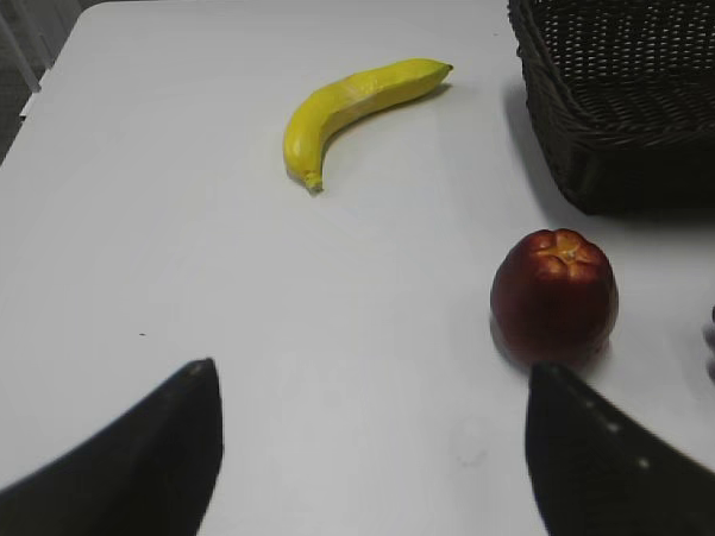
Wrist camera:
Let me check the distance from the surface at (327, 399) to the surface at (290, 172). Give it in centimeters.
About 19.8 cm

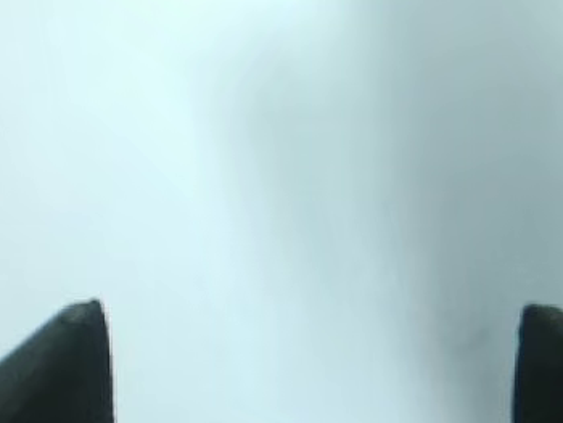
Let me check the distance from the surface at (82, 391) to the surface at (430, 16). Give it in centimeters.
About 19.5 cm

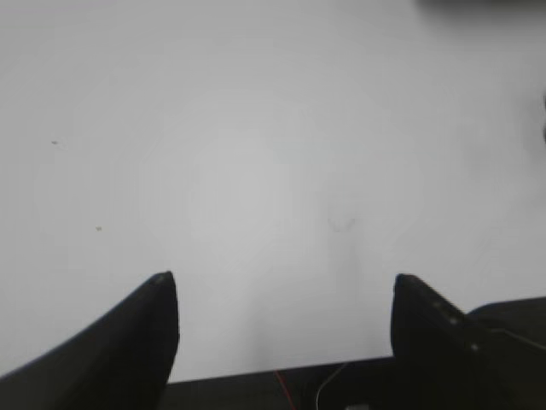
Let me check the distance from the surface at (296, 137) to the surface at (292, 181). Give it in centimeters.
About 3.7 cm

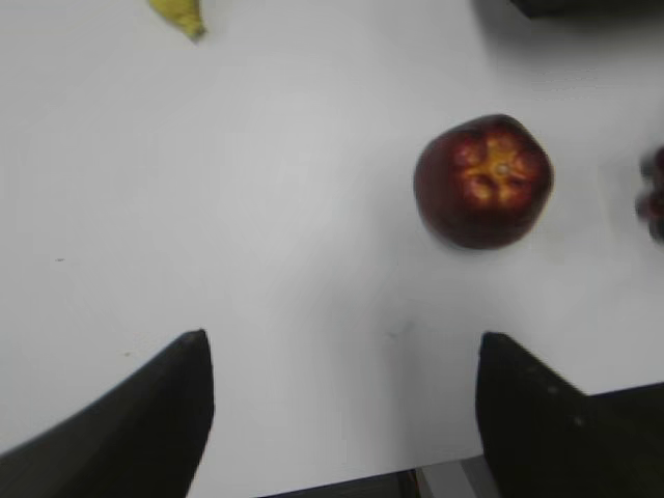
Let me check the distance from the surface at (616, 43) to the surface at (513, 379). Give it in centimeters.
About 25.5 cm

